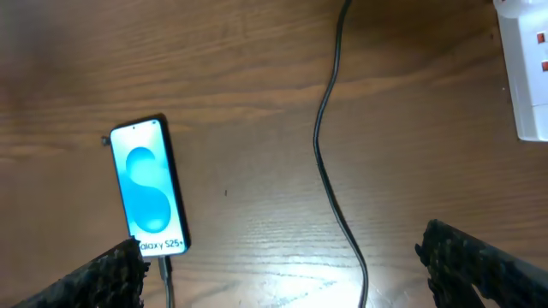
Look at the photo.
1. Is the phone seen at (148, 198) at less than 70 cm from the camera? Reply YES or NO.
YES
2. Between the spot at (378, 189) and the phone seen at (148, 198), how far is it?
25.0 cm
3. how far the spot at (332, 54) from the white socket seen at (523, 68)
15.3 cm
